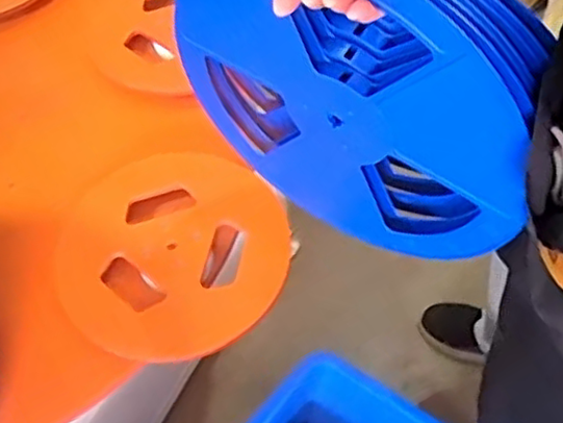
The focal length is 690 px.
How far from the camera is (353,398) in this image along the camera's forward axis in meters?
0.89

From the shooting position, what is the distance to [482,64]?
43.7 centimetres

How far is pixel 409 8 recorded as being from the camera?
436 mm

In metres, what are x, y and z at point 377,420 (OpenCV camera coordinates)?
(0.121, 0.266, 0.890)

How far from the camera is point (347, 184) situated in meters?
0.62

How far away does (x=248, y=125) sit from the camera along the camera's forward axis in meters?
0.66

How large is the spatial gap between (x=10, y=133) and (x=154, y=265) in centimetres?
35.6

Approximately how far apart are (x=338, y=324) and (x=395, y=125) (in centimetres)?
81.5

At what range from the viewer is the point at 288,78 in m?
0.56

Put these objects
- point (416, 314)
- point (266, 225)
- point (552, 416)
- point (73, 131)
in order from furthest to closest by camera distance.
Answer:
1. point (416, 314)
2. point (73, 131)
3. point (266, 225)
4. point (552, 416)

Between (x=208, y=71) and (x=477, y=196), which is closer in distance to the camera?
(x=477, y=196)

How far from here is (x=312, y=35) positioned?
0.53 metres

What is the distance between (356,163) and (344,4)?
184mm

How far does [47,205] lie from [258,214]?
0.30m

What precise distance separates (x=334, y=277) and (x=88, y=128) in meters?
0.55

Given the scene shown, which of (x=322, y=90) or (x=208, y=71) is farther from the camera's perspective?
(x=208, y=71)

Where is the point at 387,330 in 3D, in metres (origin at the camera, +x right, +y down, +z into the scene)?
(0.197, 0.223, 1.304)

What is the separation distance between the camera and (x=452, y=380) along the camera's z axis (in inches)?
48.41

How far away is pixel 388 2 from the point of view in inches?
17.25

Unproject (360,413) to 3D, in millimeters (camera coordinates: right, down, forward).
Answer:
(101, 260, 899)

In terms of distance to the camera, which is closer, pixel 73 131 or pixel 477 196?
pixel 477 196

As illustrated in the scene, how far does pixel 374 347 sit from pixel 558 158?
0.88 meters

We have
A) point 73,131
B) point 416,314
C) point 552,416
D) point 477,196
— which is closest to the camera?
point 477,196
